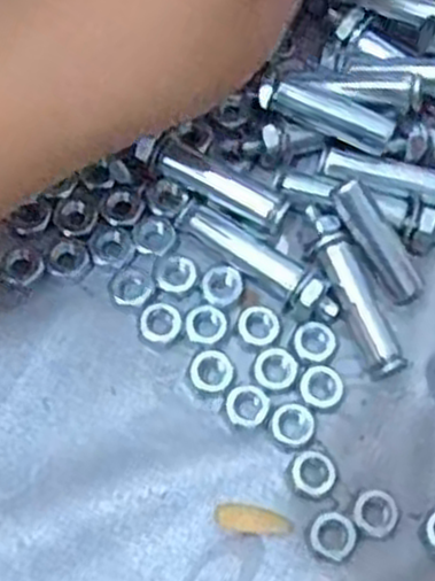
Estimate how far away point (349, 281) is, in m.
0.26
